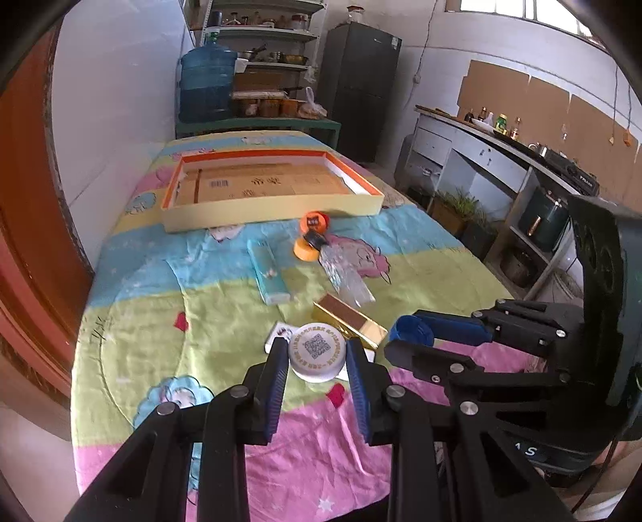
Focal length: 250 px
[request] Let me know the depth of point column 468, row 113.
[reply] 1280 mm
[request] Tell me: point column 368, row 374 or point column 379, row 244, which is nearer the camera?
[reply] point column 368, row 374
[request] Between point column 362, row 201 and point column 443, row 250, what's the distance?
[reply] 135 mm
